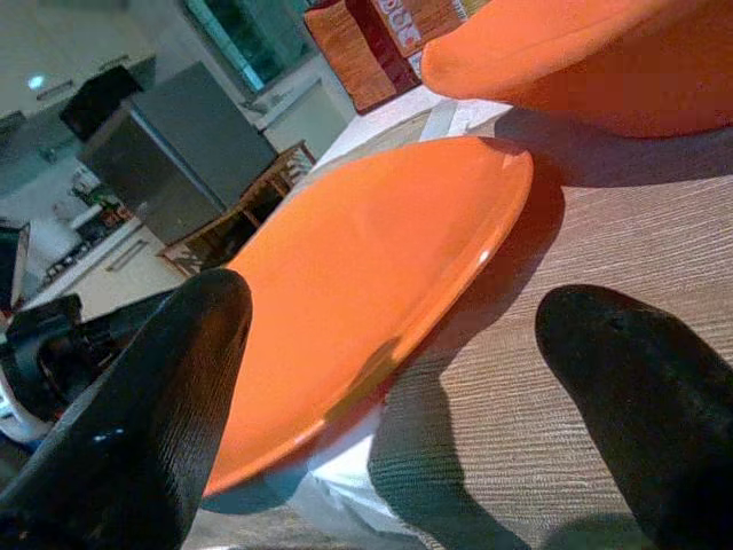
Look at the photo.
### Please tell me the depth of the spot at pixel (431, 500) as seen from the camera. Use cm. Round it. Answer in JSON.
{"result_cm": 11}

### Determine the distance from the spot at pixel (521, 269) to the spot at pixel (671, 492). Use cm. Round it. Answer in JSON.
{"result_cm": 9}

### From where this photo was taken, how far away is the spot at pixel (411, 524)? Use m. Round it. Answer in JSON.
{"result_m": 0.12}

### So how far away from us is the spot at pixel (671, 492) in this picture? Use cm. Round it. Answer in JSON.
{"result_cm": 7}

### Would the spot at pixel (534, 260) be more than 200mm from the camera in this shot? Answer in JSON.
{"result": false}

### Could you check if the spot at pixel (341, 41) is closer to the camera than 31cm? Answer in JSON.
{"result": false}

